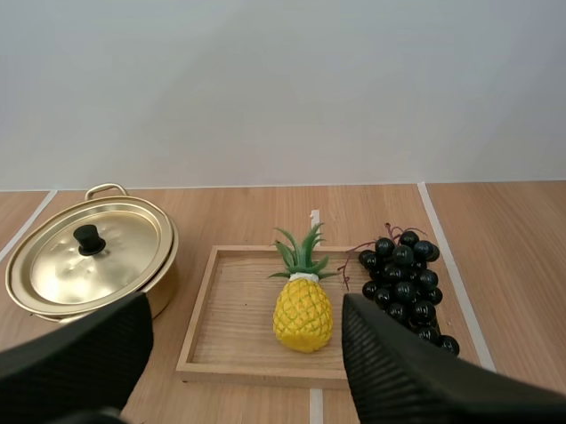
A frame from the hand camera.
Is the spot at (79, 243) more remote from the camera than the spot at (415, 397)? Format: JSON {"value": true}
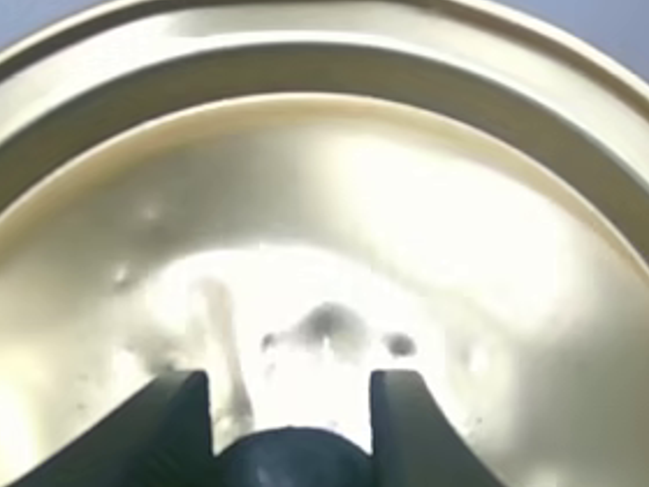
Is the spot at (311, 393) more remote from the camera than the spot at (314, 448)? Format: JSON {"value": true}
